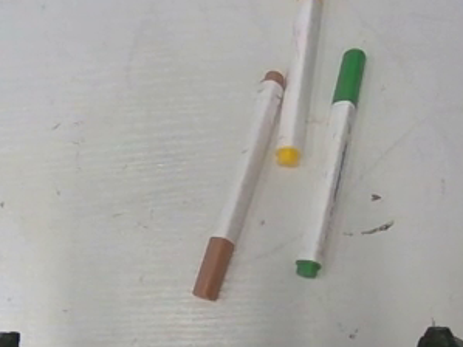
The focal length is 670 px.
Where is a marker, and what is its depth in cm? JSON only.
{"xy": [352, 61], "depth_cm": 34.9}
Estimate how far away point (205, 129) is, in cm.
34.9
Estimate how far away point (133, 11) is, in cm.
35.9
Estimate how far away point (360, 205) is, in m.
0.34
